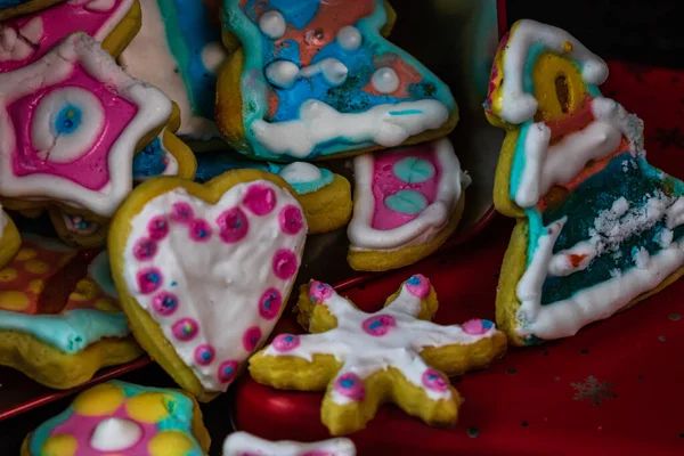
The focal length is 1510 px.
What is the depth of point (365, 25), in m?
0.517
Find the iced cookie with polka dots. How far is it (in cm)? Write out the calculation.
Pixel: (377, 355)
Endpoints: (250, 359), (505, 350)
Size in pixels = √((505 − 250)² + (359 − 350)²) = 255 px
Real size ≈ 7.6 cm
Depth = focal length × real size ÷ size in pixels = 1510 × 7.6 ÷ 255 = 45.0 cm
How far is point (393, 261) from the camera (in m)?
0.506
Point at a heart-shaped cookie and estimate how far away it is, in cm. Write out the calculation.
Pixel: (206, 270)
Endpoints: (174, 377), (238, 170)
Size in pixels = √((238 − 174)² + (377 − 170)²) = 217 px
Real size ≈ 6.5 cm
Depth = focal length × real size ÷ size in pixels = 1510 × 6.5 ÷ 217 = 45.2 cm
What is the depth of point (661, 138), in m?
0.564
